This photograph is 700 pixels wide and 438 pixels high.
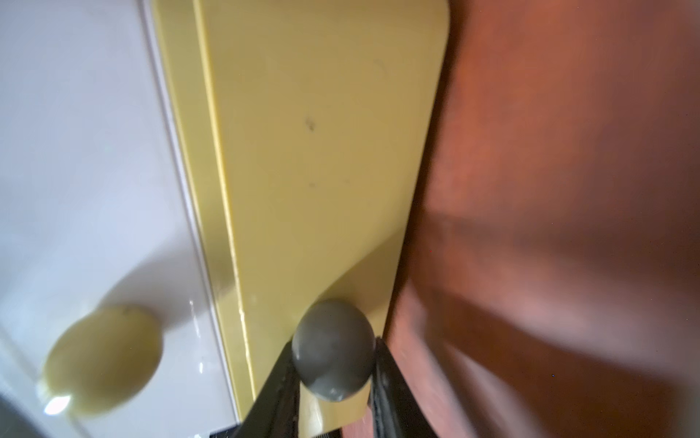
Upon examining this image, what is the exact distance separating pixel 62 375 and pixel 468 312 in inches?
4.44

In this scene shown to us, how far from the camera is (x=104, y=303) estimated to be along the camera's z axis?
0.257 ft

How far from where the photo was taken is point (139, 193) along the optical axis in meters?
0.068

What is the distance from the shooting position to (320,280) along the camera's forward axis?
0.259 feet

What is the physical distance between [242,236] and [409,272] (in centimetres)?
6.0

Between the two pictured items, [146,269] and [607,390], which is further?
[146,269]

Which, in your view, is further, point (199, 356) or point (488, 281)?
point (199, 356)

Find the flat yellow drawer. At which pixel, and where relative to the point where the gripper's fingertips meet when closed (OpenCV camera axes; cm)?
[322, 151], offset (-0.5, -6.5, -3.4)

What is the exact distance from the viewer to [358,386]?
7.3cm

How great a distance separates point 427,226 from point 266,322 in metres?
0.059

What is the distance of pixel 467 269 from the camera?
6.6 centimetres

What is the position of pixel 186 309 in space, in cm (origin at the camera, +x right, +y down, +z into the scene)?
(-5.6, 3.2, 9.1)

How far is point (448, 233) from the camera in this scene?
0.233 feet

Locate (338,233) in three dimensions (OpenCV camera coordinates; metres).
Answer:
(0.000, 0.005, 0.073)

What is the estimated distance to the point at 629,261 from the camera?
3.7 centimetres

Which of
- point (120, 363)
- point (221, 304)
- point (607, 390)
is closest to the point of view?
point (607, 390)

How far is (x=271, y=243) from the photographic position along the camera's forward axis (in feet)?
0.220

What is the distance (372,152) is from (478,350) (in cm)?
5.6
